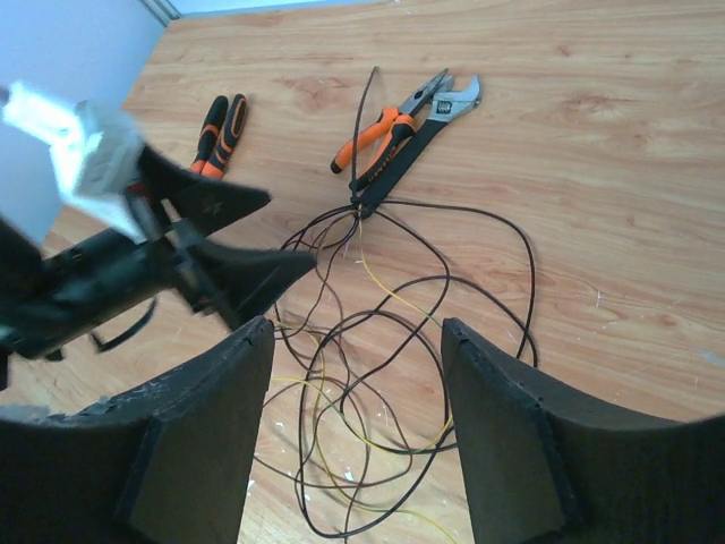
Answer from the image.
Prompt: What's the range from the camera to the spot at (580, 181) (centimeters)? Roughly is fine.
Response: The camera is 38 centimeters from the spot at (580, 181).

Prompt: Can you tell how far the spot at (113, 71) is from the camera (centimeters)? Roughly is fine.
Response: About 78 centimeters from the camera.

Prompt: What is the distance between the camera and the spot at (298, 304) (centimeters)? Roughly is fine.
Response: 46 centimeters.

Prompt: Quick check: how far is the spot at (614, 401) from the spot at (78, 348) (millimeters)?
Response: Roughly 614 millimeters in a straight line.

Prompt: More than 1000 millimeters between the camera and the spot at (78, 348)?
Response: No.

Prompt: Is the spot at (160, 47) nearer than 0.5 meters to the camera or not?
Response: No.

